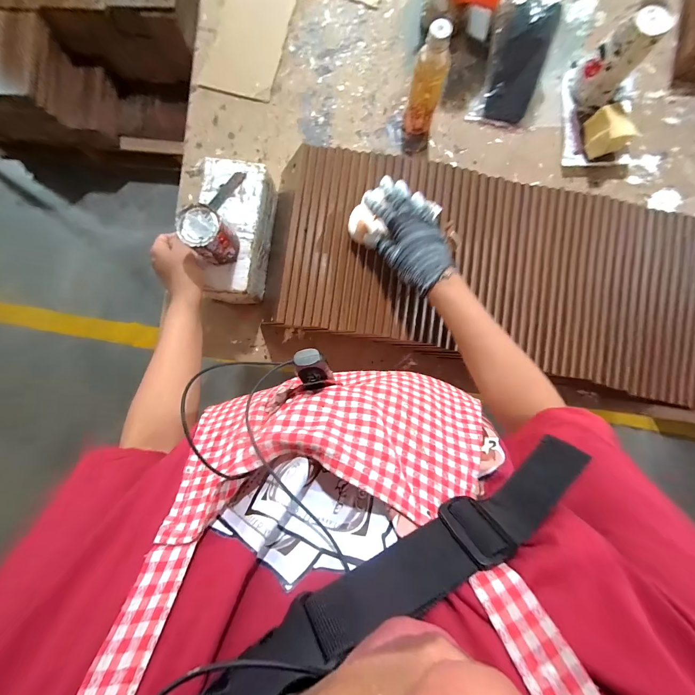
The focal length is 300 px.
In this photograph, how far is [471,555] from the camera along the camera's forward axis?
0.155m

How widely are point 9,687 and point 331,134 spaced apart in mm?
754

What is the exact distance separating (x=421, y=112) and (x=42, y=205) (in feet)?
6.486

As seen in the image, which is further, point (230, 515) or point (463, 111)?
point (463, 111)

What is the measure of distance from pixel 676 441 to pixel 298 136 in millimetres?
2544

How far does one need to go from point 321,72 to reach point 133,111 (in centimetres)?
137.4

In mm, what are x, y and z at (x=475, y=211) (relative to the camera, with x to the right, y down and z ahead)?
(209, -222, 486)

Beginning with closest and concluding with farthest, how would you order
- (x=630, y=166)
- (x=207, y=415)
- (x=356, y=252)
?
(x=207, y=415), (x=356, y=252), (x=630, y=166)

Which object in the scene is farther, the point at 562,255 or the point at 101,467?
the point at 562,255

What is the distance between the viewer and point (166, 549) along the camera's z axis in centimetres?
16.2

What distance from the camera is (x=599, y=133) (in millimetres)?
552

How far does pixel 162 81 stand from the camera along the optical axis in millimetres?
1377

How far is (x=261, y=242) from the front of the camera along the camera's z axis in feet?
1.727

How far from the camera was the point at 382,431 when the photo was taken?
197 mm

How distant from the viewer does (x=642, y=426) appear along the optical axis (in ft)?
4.782

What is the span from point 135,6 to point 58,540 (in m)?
1.807

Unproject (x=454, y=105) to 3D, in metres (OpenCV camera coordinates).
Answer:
(0.221, -0.499, 0.617)

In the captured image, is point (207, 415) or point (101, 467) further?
point (101, 467)

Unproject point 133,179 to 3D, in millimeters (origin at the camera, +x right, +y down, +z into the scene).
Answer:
(-1097, -864, 1535)

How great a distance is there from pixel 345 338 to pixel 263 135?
1.437 ft

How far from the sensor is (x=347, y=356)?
23.06 inches

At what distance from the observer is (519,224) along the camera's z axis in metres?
0.488

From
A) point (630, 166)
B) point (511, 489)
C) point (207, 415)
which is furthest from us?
point (630, 166)
